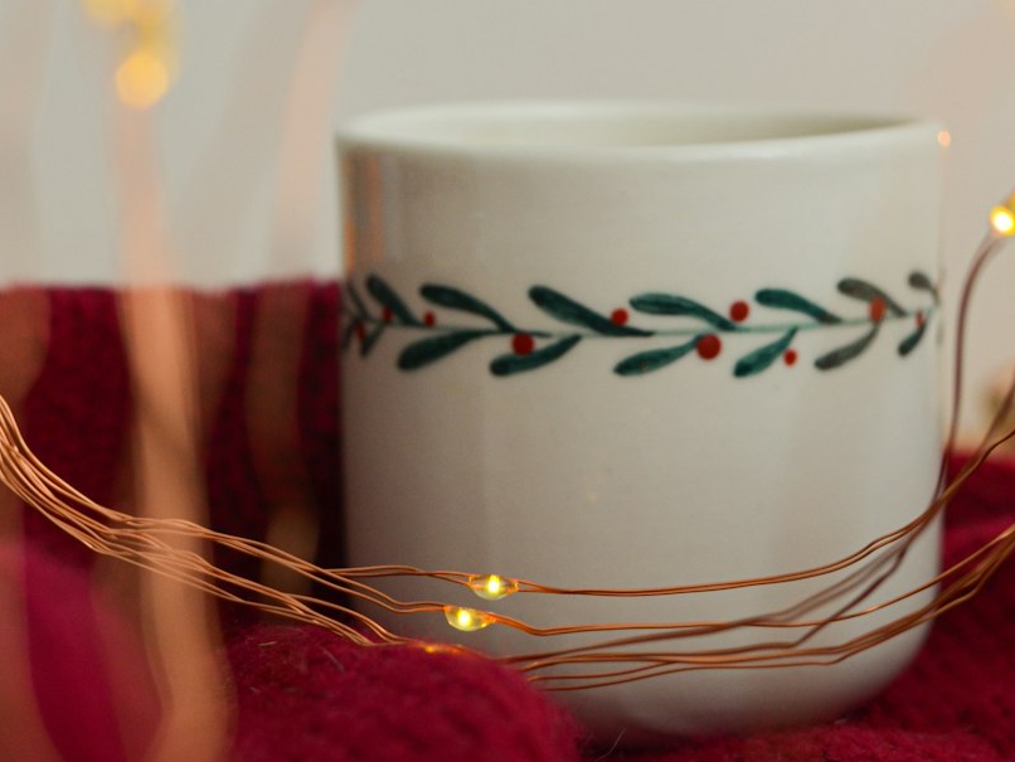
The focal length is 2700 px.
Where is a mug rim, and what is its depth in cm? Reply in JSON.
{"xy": [622, 117], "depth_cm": 41.1}
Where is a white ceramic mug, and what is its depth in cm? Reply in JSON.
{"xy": [647, 383], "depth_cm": 33.2}
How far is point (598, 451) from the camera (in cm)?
33.2
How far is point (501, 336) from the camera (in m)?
0.335
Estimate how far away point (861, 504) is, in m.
0.341
